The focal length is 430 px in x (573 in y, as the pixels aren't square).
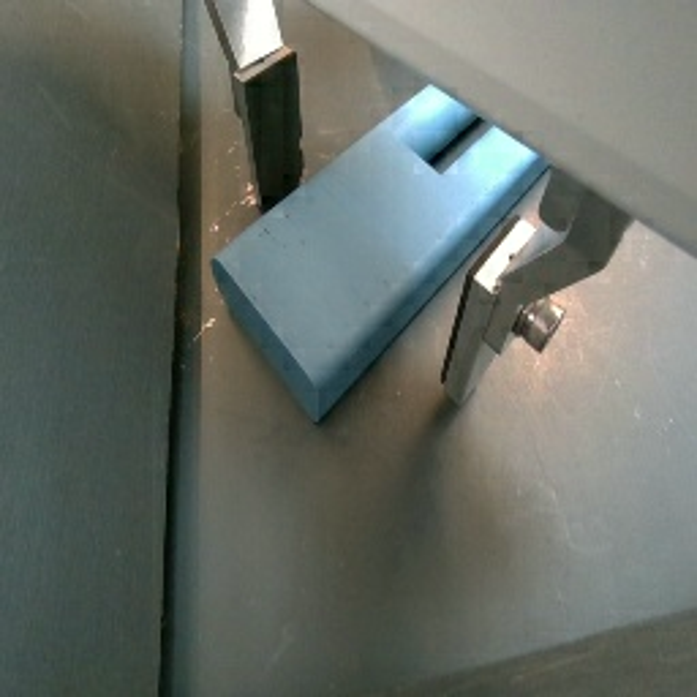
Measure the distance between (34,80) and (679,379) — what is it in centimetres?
21.7

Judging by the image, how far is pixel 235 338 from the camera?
0.14 meters

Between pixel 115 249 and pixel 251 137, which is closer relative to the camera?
pixel 115 249

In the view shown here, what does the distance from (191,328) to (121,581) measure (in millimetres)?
65

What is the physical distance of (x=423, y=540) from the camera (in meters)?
0.12

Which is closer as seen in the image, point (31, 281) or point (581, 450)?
point (31, 281)

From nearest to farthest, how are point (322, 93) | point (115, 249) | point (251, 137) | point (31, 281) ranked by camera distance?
point (31, 281) < point (115, 249) < point (251, 137) < point (322, 93)

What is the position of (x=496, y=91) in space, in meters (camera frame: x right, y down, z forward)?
(0.024, -0.030, 0.066)

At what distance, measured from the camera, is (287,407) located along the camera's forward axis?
0.13 metres

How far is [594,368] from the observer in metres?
0.14

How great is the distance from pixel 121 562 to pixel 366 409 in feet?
0.24

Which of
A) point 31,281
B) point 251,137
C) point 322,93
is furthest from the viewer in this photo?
point 322,93

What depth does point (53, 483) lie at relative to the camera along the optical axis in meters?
0.09

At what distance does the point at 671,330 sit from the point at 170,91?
0.20 meters

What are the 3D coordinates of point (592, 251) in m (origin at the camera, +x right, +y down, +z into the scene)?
(0.052, -0.015, 0.086)

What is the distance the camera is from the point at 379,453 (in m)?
0.13

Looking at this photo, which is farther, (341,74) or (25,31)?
(341,74)

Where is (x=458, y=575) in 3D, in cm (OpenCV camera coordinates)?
(3.2, 4.6, 11.3)

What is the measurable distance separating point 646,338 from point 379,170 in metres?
0.10

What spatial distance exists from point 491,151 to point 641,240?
68 millimetres

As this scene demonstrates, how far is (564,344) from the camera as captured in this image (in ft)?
0.48

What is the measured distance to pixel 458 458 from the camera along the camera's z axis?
0.417 feet

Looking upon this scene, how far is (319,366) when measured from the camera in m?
0.12
